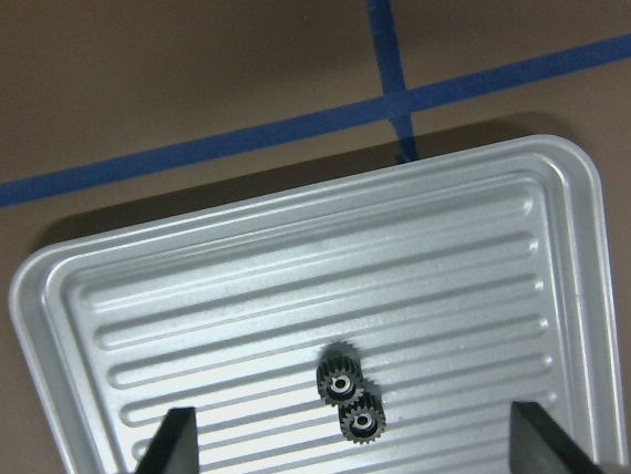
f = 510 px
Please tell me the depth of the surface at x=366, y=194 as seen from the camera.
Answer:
approximately 8.9 inches
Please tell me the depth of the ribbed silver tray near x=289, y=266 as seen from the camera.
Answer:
approximately 9.2 inches
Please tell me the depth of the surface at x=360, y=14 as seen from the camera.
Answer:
approximately 8.4 inches
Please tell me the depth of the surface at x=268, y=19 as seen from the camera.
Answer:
approximately 8.4 inches
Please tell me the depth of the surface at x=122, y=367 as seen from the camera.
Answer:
approximately 9.5 inches
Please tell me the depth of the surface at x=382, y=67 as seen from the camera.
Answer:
approximately 8.6 inches
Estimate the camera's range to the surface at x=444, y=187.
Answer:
approximately 9.0 inches
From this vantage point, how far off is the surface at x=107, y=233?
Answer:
approximately 8.6 inches
